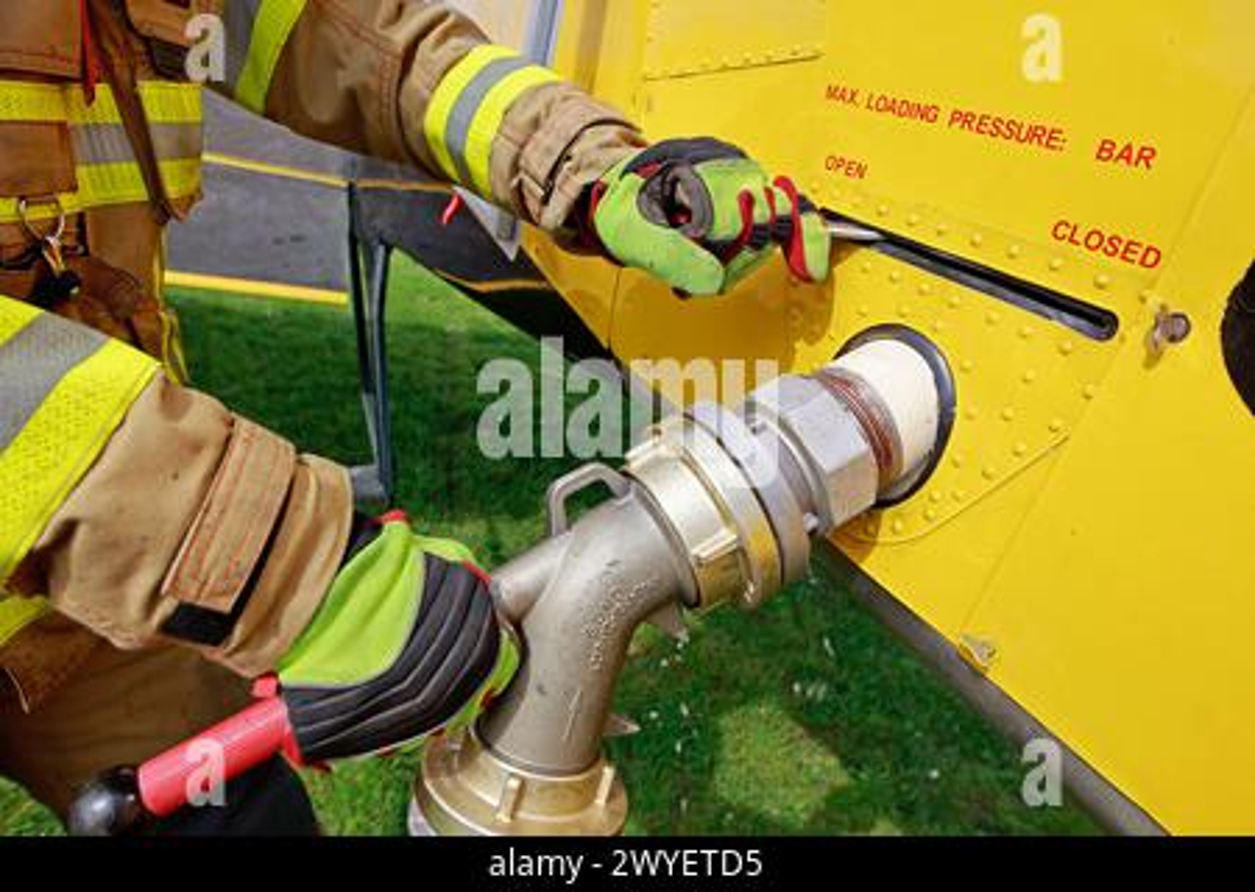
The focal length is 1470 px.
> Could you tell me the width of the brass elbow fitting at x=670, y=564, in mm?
143 millimeters
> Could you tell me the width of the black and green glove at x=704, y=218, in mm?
108 millimeters
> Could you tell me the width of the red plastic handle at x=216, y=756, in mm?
29 millimeters
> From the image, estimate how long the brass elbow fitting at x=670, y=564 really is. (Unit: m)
0.429 meters
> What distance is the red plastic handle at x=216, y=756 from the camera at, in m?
0.806 meters
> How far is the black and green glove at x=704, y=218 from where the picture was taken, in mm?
1002 millimeters
